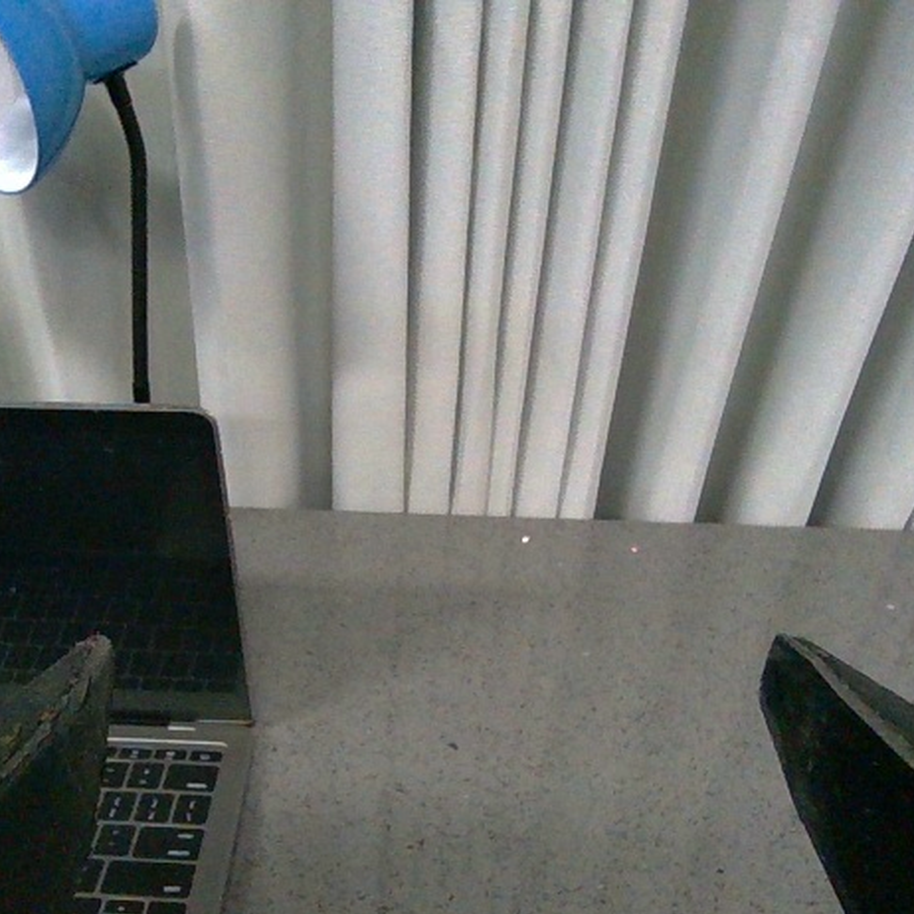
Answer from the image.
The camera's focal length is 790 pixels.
Query: In the wrist image, what vertical offset does the blue lamp at pixel (x=8, y=68) have from the end effector's pointing axis? Roughly is fine.
Result: up: 6 cm
Query: How far forward until the jaws are level with the blue lamp at pixel (x=8, y=68)? Roughly is fine.
Result: ~32 cm
Query: How far across, left or right, is the blue lamp at pixel (x=8, y=68) from the jaws? Roughly is fine.
Result: left: 17 cm
